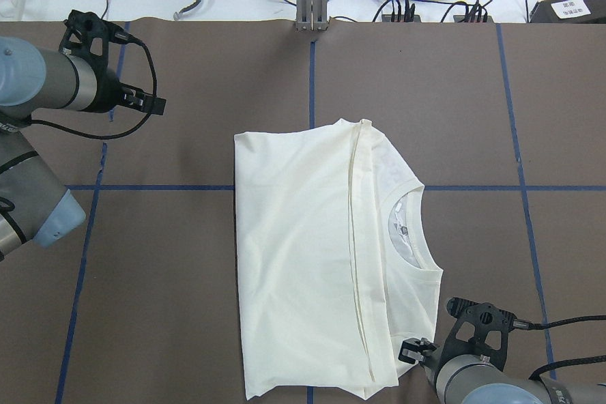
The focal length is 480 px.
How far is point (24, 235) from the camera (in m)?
0.614
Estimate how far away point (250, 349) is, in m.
0.770
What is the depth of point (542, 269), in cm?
84.8
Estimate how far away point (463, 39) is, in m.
1.028
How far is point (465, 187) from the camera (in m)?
0.901
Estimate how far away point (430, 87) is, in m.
0.981
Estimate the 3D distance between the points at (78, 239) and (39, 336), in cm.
17.6
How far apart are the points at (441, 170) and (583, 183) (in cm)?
26.6
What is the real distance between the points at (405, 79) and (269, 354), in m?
0.617
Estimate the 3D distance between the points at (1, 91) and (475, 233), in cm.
73.4
